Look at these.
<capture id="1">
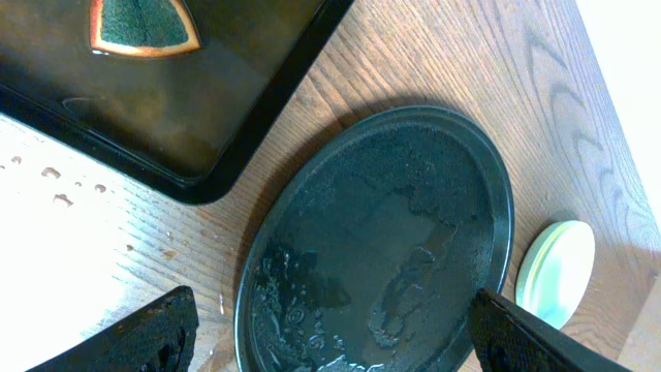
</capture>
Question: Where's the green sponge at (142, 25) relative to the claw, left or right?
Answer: left

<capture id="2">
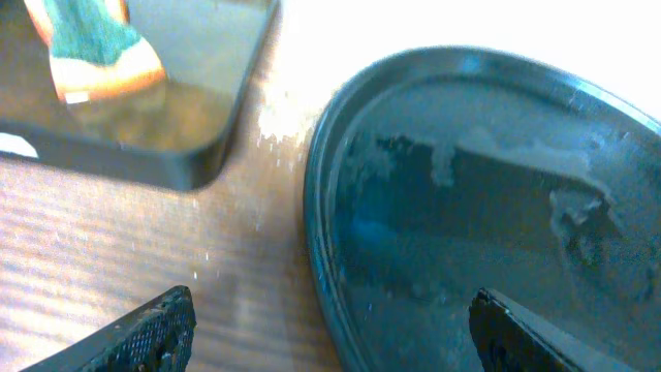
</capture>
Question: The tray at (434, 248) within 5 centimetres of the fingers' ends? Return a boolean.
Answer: false

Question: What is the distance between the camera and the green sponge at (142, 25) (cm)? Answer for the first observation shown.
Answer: 18.2 centimetres

